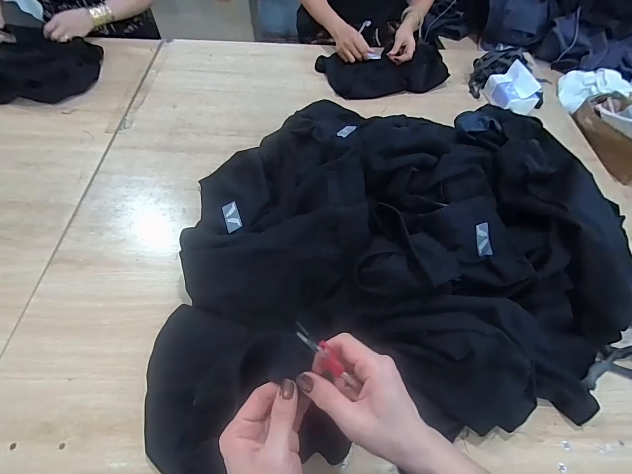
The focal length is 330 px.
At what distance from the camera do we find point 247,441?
0.259 m

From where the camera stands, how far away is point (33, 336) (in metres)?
0.547

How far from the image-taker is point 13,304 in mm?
572

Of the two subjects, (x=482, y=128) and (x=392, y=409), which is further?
(x=482, y=128)

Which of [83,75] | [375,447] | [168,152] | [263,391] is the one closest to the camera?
[375,447]

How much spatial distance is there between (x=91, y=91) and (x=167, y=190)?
1.431 ft

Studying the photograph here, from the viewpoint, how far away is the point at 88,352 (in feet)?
1.741

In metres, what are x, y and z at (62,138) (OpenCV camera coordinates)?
(-0.603, -0.235, 0.804)

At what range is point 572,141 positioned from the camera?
869 mm

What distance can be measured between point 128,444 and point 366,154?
21.53 inches

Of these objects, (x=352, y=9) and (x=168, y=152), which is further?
(x=352, y=9)

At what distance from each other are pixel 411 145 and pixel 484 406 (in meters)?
0.404

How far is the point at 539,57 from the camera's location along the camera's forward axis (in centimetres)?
109.0

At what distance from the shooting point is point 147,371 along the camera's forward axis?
498mm

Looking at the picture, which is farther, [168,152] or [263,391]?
[168,152]

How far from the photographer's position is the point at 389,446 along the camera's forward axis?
0.831ft

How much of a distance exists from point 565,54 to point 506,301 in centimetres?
99.2

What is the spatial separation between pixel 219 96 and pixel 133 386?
73.5 centimetres

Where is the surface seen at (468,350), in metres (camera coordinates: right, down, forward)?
(0.209, 0.156, 0.442)

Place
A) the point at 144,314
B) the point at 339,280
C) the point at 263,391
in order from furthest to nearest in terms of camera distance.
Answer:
the point at 144,314
the point at 339,280
the point at 263,391

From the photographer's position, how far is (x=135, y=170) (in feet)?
2.471

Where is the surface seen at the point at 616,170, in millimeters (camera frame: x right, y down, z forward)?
(746, -165, 801)

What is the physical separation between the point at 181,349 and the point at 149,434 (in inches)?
4.59
